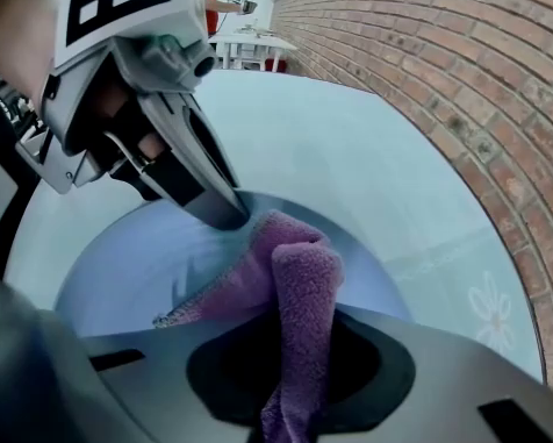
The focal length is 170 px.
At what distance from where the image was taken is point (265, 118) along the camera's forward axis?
261 mm

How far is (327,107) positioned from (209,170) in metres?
0.337

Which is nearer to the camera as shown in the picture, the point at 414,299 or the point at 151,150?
the point at 151,150

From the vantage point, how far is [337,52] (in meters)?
0.644

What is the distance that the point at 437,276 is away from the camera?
0.141 meters

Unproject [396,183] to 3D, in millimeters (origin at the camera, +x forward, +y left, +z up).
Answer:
(213, -173, 56)

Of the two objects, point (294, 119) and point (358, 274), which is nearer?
point (358, 274)

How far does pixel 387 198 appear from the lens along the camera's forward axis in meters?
0.194

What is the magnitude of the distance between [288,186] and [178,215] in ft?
0.364

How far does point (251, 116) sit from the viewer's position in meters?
0.258

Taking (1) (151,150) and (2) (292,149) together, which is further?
(2) (292,149)

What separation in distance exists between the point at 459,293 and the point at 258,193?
9.68 inches

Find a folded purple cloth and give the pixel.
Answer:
[299, 309]

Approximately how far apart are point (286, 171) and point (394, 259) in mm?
153

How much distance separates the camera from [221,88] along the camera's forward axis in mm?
315

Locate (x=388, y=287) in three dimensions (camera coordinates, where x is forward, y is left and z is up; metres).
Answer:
(0.104, -0.077, -0.048)

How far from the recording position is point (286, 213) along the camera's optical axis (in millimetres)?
137

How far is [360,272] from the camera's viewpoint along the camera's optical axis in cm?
11.5
